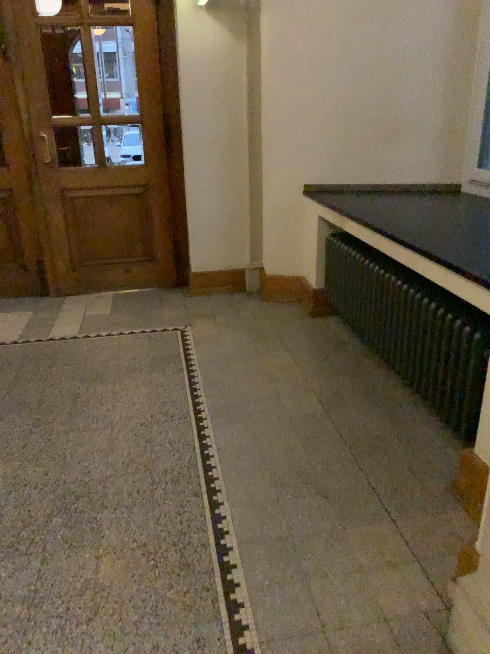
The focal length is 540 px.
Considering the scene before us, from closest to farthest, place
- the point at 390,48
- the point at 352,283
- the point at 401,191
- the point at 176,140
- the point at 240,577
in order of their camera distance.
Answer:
the point at 240,577 < the point at 352,283 < the point at 390,48 < the point at 401,191 < the point at 176,140

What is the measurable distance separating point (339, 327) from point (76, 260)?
2338 mm

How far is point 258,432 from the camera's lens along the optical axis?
2.65 m

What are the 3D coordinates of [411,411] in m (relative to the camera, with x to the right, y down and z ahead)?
(0.86, 0.47, 2.79)

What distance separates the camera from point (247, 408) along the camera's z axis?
9.37ft

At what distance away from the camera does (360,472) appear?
2.33 m

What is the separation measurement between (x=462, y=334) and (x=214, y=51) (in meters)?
3.02

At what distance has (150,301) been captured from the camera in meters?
4.55

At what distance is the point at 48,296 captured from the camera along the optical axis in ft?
15.4

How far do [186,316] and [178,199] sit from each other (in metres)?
1.17

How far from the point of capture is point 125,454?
2.50 metres

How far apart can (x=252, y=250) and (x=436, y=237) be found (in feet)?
4.95

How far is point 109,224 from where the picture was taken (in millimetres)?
4629

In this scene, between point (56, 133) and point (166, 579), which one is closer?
point (166, 579)

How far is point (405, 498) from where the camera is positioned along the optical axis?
217cm

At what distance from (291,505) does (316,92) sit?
9.69 ft

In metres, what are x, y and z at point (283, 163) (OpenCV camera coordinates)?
(0.30, -1.20, 4.14)

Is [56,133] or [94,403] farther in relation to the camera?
[56,133]

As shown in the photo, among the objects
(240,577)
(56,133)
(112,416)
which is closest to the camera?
(240,577)

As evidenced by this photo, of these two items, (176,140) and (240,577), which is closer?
(240,577)

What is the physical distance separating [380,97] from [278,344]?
1.88m

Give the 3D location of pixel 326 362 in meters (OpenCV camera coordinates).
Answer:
(0.51, 0.27, 3.36)

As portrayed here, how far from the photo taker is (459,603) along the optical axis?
1.47m
